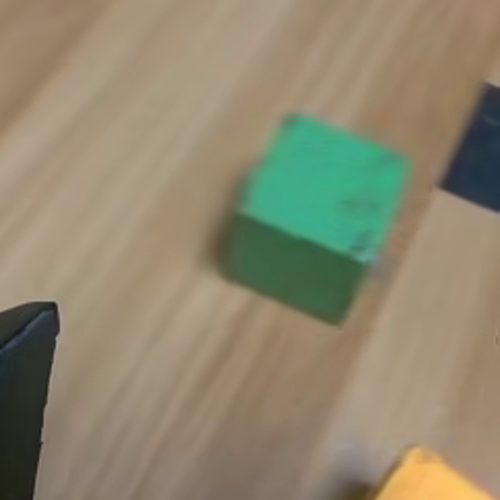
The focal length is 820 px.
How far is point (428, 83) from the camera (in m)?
0.291
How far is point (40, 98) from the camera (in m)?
0.274
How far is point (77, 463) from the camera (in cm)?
22.1
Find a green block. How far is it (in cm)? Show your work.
Position in the image: (323, 197)
Edges: (279, 298), (349, 135)
Span in pixels = √((349 − 279)² + (298 − 135)²) = 177 px
True span ≈ 5.1 cm
Distance = focal length × true span / span in pixels = 820 × 5.1 / 177 = 23.6 cm
